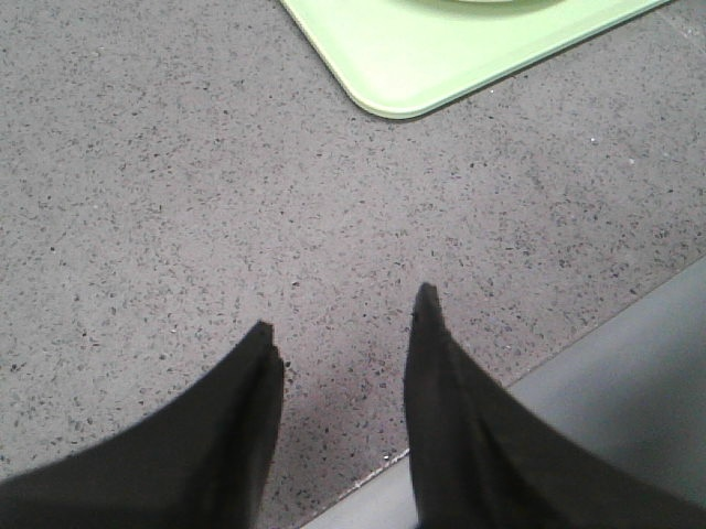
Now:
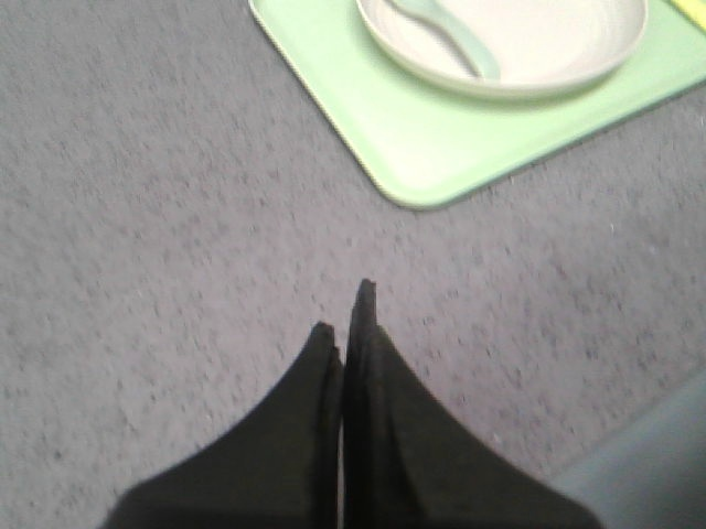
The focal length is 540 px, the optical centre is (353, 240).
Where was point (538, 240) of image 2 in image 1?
[516, 152]
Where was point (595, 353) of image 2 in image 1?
[568, 263]
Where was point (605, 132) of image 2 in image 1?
[589, 41]
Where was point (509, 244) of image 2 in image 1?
[485, 156]
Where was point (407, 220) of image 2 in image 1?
[381, 132]
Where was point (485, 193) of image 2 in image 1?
[463, 103]
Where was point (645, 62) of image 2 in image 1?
out of view
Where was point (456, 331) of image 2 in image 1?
[429, 243]
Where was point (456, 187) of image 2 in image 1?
[432, 97]
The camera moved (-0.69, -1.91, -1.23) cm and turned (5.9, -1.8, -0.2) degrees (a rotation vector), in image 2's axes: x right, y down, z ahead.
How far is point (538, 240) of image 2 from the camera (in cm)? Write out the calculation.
Match in image 1: (516, 152)
Lens distortion: small
Without the rotation = (516, 152) rotated by (-5.9, 1.8, 0.2) degrees = (533, 208)
Disparity in y = 208 - 240 = -32 px
Pixels from centre = 208 - 240 = -32 px
Depth = (focal length × move down - pixels from centre × move ahead) / disparity = (540 × (-1.91) - (-32) × (-1.23)) / (-32) = (-1031.4 - 39.36) / (-32) = -1070.76 / (-32) = 33.5 cm
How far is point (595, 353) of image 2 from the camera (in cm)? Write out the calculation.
Match in image 1: (568, 263)
Lens distortion: small
Without the rotation = (568, 263) rotated by (-5.9, 1.8, 0.2) degrees = (590, 321)
Disparity in y = 321 - 353 = -32 px
Pixels from centre = 321 - 240 = 81 px
Depth = (focal length × move down - pixels from centre × move ahead) / disparity = (540 × (-1.91) - 81 × (-1.23)) / (-32) = (-1031.4 - (-99.63)) / (-32) = -931.77 / (-32) = 29.1 cm
